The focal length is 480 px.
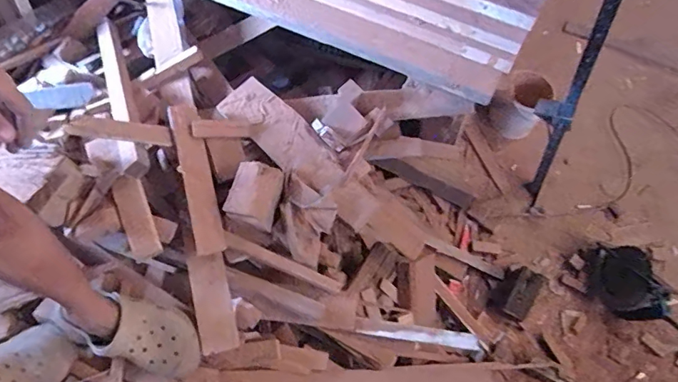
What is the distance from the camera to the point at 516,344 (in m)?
1.478

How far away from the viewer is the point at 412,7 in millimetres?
988

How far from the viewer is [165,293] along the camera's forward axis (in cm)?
96.9

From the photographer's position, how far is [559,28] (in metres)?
2.165

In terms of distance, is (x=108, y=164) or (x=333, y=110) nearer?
(x=108, y=164)

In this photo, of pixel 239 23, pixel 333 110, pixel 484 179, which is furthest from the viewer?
pixel 484 179

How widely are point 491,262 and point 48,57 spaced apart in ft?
4.695

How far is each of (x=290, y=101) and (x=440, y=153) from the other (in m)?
0.451

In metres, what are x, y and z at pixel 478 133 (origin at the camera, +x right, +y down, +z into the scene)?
(0.539, -0.221, 1.847)

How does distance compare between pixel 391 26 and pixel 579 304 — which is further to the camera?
pixel 579 304

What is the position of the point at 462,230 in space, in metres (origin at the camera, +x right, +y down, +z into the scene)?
(0.428, 0.139, 1.661)

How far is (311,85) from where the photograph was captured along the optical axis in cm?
154.8

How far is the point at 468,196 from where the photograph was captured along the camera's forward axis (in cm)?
162.6

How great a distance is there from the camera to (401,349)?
4.117ft

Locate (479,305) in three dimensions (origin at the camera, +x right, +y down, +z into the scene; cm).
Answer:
(44.8, 36.5, 152.8)

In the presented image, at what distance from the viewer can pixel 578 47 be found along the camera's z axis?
2.148 meters

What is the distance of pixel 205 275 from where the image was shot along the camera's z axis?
0.928m

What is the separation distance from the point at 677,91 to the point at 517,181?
99.0 cm

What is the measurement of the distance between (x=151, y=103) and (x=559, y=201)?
1430 mm

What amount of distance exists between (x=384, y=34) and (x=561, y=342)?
1163 millimetres

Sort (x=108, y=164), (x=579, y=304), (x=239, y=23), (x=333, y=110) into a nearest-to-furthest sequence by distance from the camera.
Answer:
(x=108, y=164)
(x=333, y=110)
(x=239, y=23)
(x=579, y=304)

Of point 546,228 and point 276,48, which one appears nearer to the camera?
point 276,48

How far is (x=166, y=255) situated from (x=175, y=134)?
246 mm
